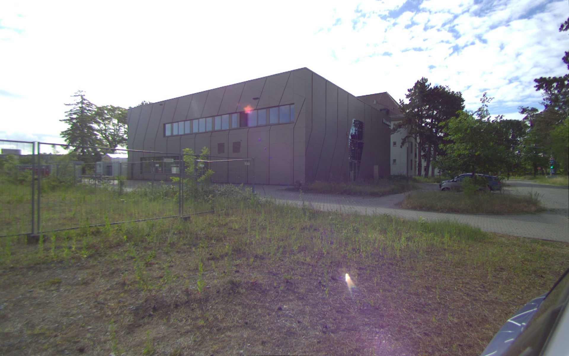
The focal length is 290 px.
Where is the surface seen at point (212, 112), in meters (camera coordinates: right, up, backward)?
(-7.46, 6.55, -32.15)

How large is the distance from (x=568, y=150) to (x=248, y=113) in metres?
39.7

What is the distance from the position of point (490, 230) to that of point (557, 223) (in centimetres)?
354

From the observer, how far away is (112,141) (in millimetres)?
77392

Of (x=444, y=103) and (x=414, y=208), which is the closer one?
(x=414, y=208)

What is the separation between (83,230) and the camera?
6618 mm

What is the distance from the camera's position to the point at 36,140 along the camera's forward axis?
6320mm

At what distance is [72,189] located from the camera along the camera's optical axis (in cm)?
1975

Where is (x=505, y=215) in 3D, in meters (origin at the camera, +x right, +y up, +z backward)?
(8.05, -1.42, -10.53)

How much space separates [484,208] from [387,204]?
3577 millimetres

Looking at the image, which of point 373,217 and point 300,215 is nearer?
point 373,217

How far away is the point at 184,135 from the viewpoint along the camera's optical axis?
34.9 metres

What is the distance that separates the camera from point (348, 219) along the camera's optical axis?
8350 mm

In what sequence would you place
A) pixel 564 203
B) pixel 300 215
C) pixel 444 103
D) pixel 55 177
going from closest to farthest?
pixel 300 215 < pixel 564 203 < pixel 55 177 < pixel 444 103

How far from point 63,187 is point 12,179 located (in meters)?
13.2

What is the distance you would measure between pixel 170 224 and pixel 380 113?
4000 centimetres

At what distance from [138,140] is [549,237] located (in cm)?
4315

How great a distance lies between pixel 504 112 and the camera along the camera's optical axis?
15.2 meters

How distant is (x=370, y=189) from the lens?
1815cm

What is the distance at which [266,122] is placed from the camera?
27896mm

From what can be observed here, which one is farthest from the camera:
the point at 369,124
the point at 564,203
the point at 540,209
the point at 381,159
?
the point at 381,159

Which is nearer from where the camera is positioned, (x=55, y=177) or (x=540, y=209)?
(x=540, y=209)

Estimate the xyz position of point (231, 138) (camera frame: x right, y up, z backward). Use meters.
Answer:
(-5.10, 3.59, -30.40)
